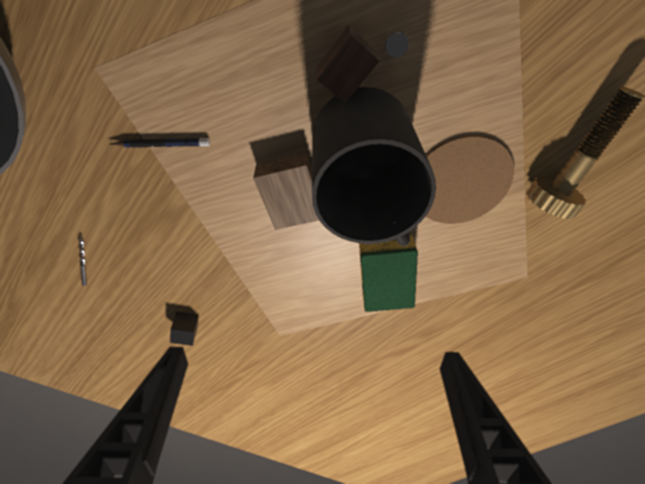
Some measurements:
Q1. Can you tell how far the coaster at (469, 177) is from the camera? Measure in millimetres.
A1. Somewhere near 386 millimetres.

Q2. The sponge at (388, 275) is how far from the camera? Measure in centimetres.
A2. It's 43.8 centimetres away.

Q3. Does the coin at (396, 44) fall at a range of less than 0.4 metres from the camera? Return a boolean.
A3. true

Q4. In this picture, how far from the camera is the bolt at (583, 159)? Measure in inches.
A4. Its depth is about 13.6 inches.

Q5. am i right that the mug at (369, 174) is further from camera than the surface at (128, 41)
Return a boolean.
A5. true

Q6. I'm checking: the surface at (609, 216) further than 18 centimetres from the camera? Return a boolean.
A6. true

